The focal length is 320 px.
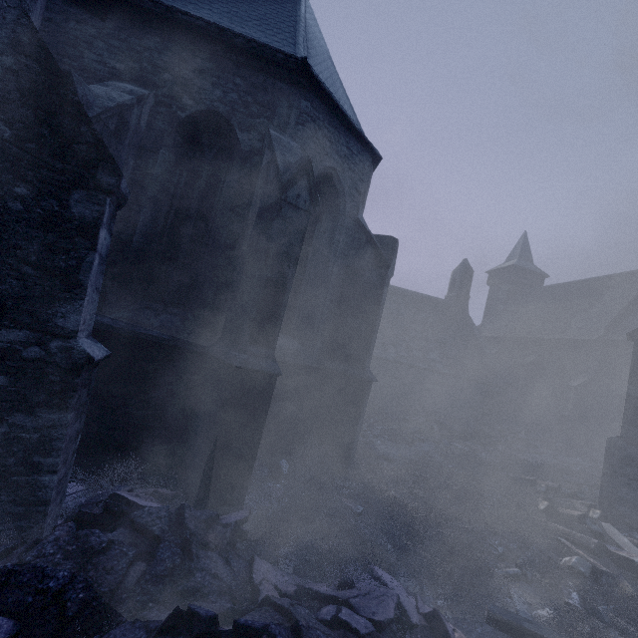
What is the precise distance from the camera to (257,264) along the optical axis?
14.9ft

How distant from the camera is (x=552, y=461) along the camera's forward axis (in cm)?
1480

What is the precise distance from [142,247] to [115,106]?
6.67 ft

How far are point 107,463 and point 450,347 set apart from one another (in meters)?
22.4

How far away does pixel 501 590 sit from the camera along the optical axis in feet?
13.4

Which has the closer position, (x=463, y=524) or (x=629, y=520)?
(x=463, y=524)

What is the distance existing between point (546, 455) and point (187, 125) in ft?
65.8

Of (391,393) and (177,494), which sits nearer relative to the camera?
(177,494)

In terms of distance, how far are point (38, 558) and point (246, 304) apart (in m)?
3.13

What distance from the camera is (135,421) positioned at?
4.77 m

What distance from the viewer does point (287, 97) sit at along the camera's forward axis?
5.89 metres

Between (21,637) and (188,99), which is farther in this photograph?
(188,99)

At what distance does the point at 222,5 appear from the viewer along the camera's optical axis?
6.34 metres

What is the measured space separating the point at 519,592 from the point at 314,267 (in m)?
6.32

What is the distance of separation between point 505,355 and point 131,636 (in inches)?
1229

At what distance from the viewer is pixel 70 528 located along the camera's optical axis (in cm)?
273

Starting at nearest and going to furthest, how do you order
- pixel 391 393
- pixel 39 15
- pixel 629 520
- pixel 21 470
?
pixel 21 470
pixel 39 15
pixel 629 520
pixel 391 393

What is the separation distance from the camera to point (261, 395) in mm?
4320

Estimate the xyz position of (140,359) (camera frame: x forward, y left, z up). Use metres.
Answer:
(4.77, 2.68, -0.60)

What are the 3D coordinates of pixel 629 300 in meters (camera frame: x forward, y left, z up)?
(21.14, -20.58, 1.22)

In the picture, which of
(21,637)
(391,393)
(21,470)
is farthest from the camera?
(391,393)

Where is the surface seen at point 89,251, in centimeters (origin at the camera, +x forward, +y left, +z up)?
(316, 228, 67)

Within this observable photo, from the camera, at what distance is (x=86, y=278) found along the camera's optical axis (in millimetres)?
3162
